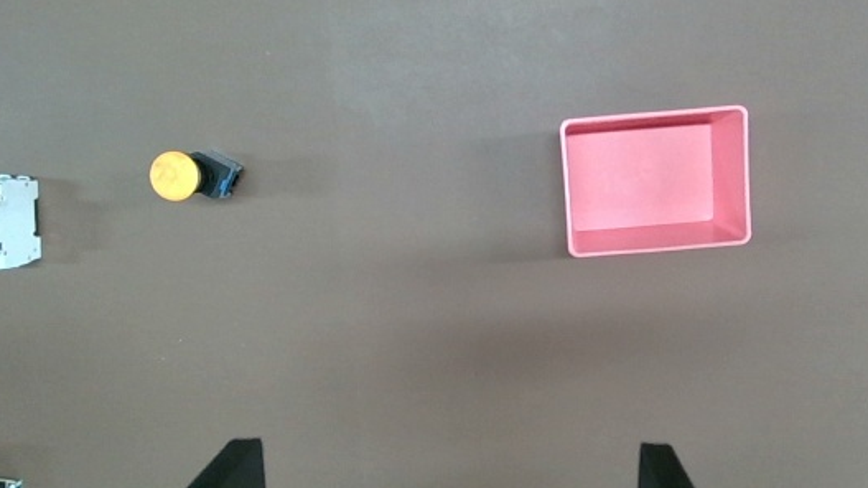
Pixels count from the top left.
**Question:** Can you tell me the distance from the gripper's fingers to the pink bin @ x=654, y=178? Give it in centimetres. Round it. Digits only.
**Answer:** 44

**Question:** Quick one: is the yellow cap leftward of the tool tip? Return a boolean.
**Answer:** true

**Question:** Does the hand have to go higher or lower in its camera image to point at the yellow cap?
**Answer:** up

**Question:** In the approach direction, what's the distance between the fingertips and the yellow cap? Give it in centimetres. Round it. Digits only.
**Answer:** 34

